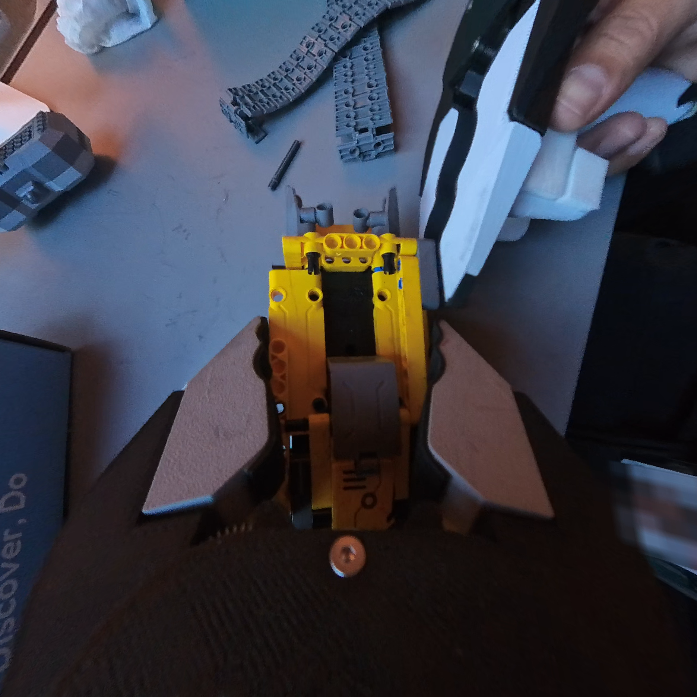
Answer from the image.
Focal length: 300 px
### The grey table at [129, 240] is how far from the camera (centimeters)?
23.9 centimeters

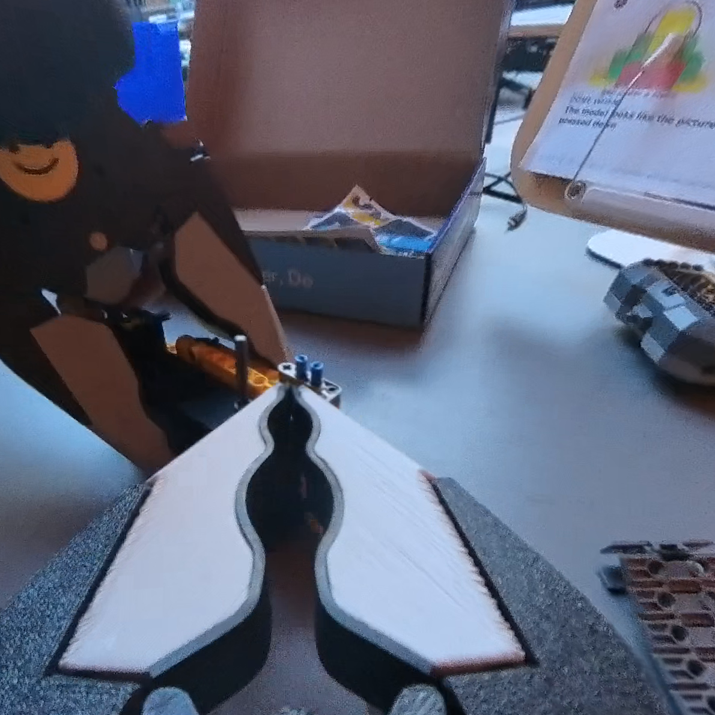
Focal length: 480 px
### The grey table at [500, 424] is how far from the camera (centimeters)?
28.0 centimeters

